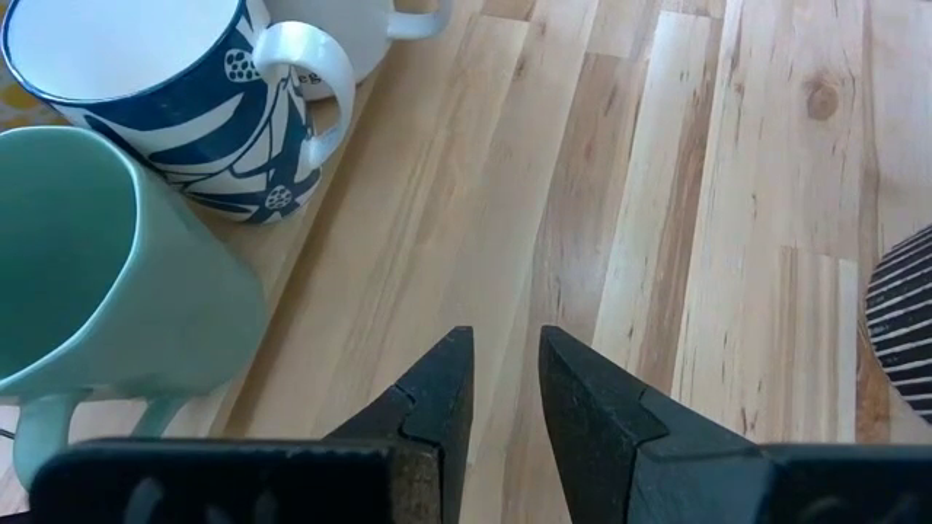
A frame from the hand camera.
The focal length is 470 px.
What lateral and vertical jog brings the TCP onto the line toward the blue-patterned mug @ (160,101)? (in millimeters)
Answer:
left: 110, up: 54
tool tip to the teal mug @ (101,262), distance please
(in millimeters)
Answer:
194
How far to go forward till I'm level with the blue-patterned mug @ (160,101)? (in millimeters)
Answer:
63
